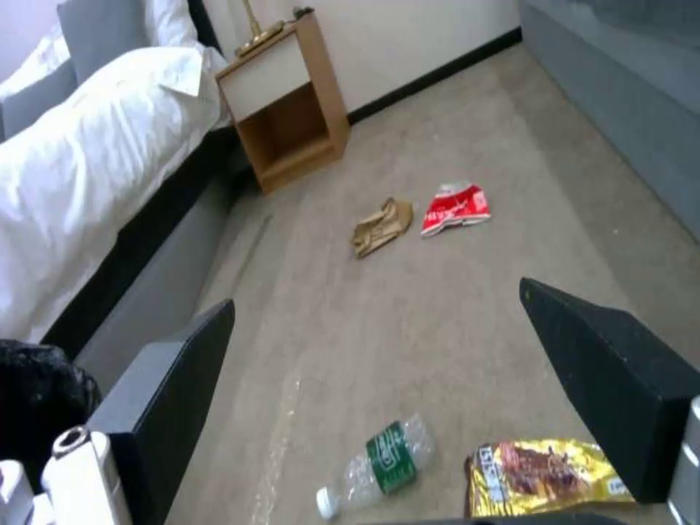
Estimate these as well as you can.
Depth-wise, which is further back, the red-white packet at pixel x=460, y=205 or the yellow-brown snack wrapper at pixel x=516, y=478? The red-white packet sits farther back.
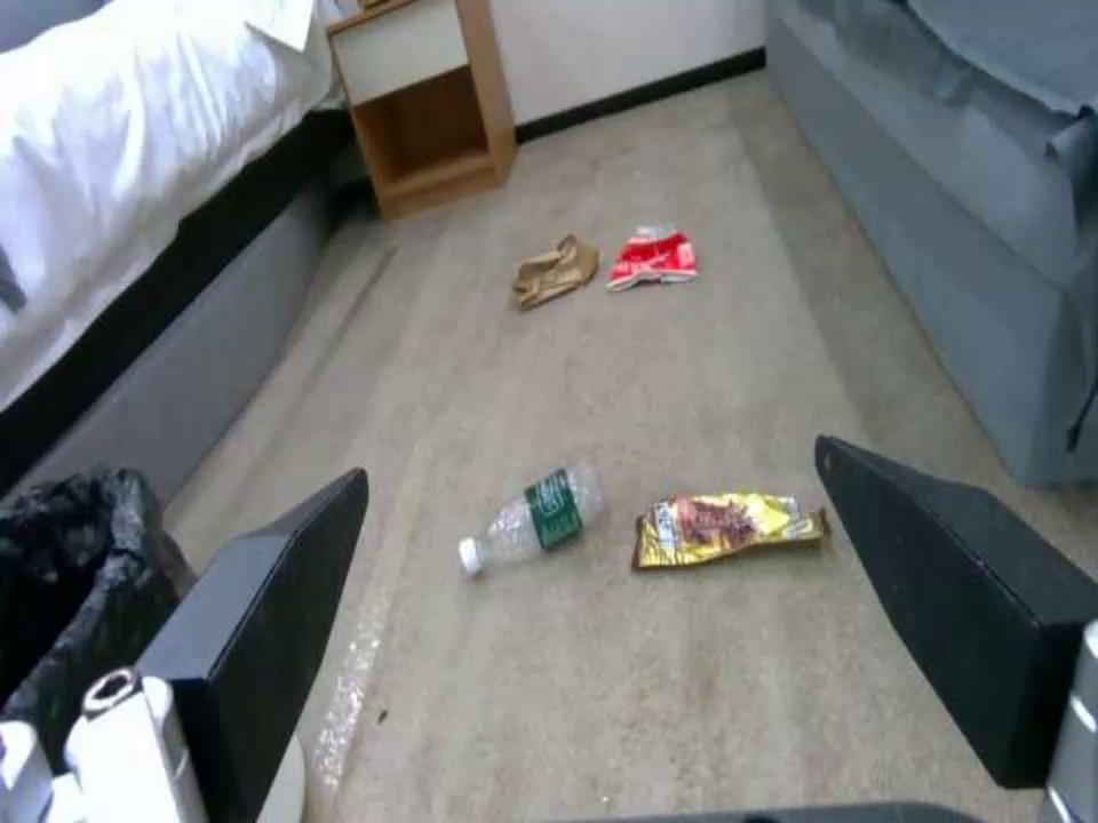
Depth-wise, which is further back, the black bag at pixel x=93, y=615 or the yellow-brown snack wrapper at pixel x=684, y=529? The yellow-brown snack wrapper sits farther back.
